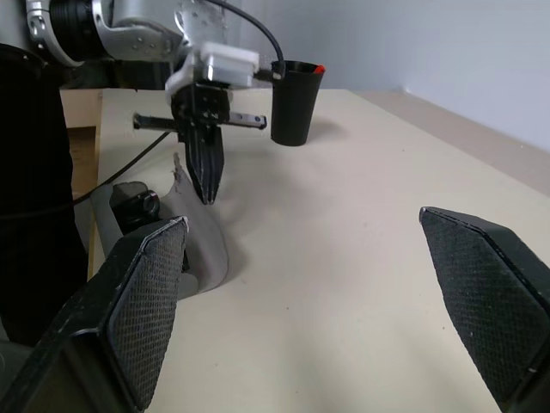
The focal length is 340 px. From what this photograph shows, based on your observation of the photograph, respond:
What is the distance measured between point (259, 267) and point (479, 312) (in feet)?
0.77

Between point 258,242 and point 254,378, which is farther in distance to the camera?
point 258,242

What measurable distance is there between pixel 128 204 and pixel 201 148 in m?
0.08

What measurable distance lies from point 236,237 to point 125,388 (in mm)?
270

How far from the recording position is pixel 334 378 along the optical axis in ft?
0.72

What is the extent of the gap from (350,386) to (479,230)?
0.18 meters

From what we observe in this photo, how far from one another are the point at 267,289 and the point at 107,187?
0.18 m

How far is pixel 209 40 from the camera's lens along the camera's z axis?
313mm

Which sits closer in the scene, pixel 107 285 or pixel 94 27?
pixel 107 285

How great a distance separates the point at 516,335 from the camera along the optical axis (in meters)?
0.06

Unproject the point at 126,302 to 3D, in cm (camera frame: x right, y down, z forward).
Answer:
(-2.7, 1.8, 6.2)

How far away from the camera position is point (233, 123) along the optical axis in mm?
329

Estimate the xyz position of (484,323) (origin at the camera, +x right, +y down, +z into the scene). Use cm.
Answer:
(4.6, 2.6, 7.3)

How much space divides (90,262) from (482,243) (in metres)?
0.31

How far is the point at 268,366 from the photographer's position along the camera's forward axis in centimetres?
22.3

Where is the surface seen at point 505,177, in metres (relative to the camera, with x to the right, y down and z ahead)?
(0.358, -0.041, 0.517)

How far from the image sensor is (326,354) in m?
0.23

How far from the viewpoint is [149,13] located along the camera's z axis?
292 mm

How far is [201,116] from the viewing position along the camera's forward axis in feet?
0.97

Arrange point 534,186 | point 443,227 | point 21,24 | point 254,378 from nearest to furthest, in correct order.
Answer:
point 443,227, point 254,378, point 21,24, point 534,186

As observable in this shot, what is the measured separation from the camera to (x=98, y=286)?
63mm

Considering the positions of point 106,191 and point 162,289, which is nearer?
point 162,289

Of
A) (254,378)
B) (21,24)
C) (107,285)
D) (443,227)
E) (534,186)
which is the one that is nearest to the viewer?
(107,285)
